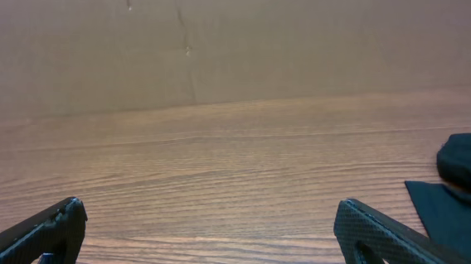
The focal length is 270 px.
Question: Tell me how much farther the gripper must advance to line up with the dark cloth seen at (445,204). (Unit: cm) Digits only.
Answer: 16.0

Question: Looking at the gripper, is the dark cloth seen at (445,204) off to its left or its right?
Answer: right

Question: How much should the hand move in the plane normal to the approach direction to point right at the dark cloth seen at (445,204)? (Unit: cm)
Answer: 26.4 to the right, then 14.6 down

